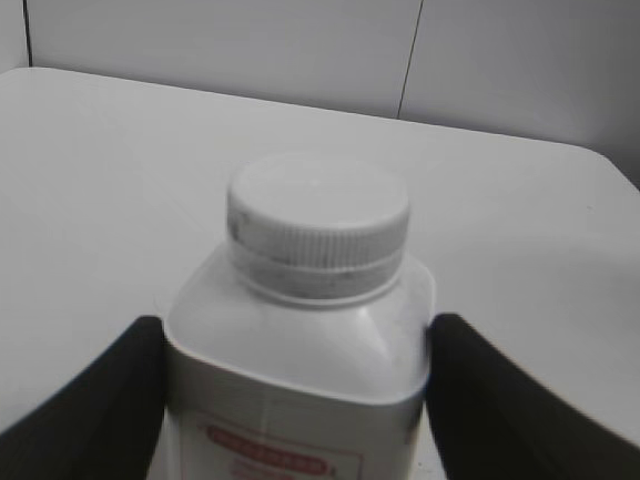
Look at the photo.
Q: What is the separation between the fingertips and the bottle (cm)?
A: 2.8
